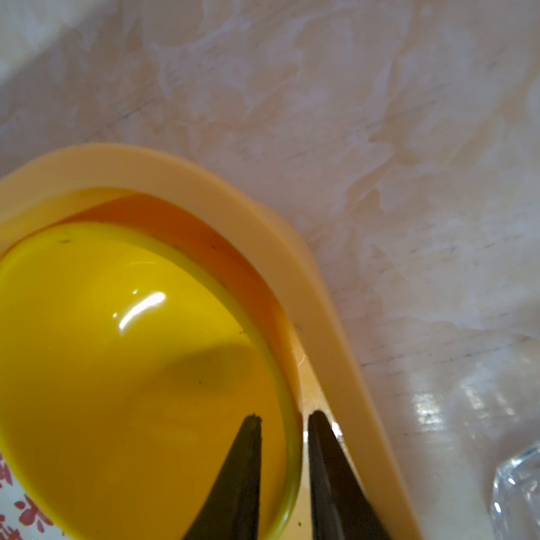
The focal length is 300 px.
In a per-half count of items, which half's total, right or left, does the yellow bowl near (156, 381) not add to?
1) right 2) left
1
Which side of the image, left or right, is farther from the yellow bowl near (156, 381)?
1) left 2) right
2
